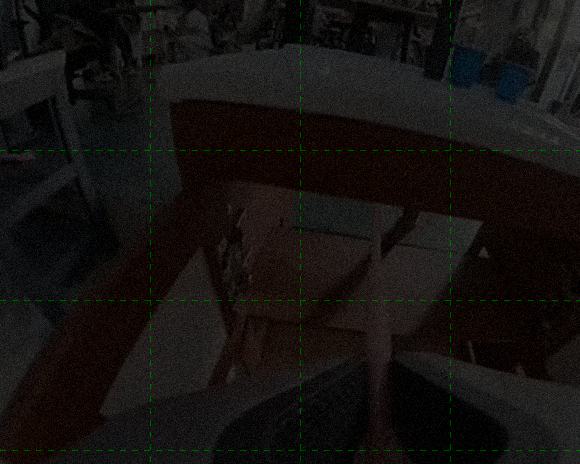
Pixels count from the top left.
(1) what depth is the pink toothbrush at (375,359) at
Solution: Approximately 10.1 cm
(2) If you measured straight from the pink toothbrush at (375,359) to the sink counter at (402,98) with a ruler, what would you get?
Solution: Approximately 17.8 cm
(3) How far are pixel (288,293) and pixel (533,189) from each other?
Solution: Approximately 39.7 cm
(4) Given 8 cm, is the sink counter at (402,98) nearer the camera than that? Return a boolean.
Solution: False
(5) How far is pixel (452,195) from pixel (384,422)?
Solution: Approximately 19.2 cm
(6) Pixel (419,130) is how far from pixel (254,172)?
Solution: Approximately 14.7 cm
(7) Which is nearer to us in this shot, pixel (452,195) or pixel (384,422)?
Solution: Pixel (384,422)
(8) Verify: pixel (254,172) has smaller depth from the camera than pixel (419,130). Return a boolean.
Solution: False
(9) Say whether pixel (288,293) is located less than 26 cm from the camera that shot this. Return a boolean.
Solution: False
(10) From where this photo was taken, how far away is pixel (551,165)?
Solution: Approximately 15.5 cm
